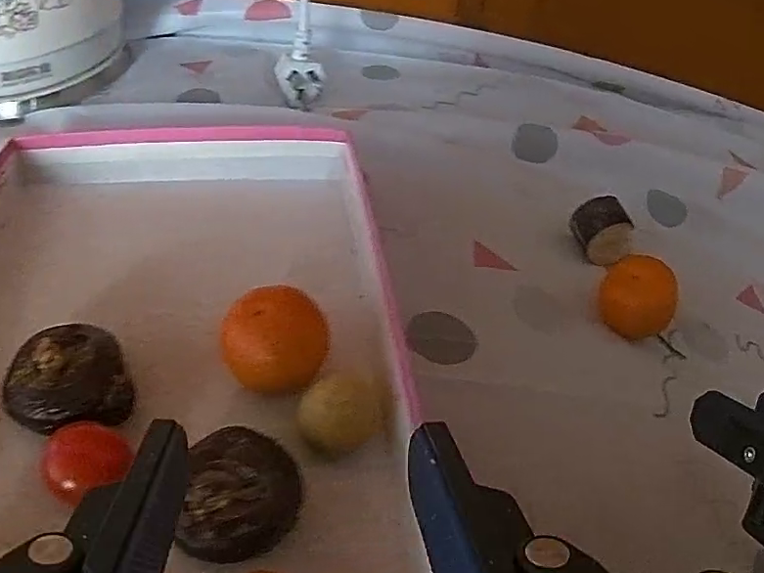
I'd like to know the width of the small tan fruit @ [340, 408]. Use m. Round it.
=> Approximately 0.03 meters.
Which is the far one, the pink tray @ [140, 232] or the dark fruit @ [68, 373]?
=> The pink tray is the farther one.
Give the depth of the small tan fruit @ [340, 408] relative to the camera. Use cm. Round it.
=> Maybe 19 centimeters.
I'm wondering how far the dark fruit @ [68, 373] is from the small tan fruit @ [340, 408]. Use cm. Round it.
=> 9 centimeters or so.
